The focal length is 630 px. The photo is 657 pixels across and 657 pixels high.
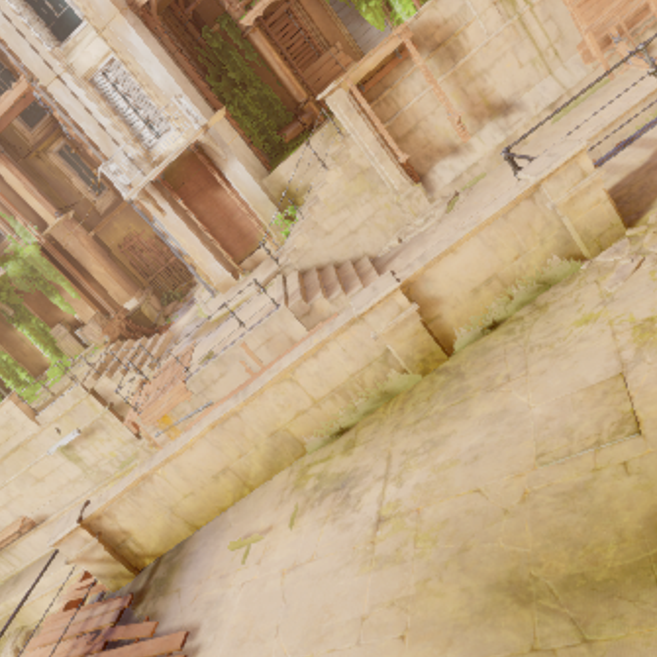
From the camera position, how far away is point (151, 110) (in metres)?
19.9

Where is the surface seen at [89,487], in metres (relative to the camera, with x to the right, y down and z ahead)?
(-8.96, 5.95, 22.38)

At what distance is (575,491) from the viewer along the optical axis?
490cm

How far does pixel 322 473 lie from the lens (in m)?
7.44

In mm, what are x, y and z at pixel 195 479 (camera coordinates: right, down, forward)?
(-1785, 2009, 8048)

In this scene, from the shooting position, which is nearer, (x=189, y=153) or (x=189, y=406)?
(x=189, y=406)

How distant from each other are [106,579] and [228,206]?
582 inches

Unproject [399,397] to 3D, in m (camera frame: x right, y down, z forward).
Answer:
(0.83, 0.86, 7.71)

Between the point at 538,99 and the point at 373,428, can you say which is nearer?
the point at 373,428

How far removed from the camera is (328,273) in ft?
61.2

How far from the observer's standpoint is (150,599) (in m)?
7.69

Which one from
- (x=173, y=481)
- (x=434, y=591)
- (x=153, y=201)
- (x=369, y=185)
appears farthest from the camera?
(x=153, y=201)

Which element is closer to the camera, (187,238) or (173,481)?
(173,481)

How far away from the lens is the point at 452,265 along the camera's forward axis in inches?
289

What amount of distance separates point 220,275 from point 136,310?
5156mm

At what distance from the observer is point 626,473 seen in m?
4.74

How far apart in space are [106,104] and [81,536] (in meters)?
15.8

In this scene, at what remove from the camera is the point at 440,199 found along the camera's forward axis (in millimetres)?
18535

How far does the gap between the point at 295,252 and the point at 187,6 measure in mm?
9238

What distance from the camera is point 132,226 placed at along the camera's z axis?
26222 millimetres

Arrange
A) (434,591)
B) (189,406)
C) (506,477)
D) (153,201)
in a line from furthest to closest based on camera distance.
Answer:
(153,201)
(189,406)
(506,477)
(434,591)

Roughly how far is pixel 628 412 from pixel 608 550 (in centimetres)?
129

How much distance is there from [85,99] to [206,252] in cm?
597
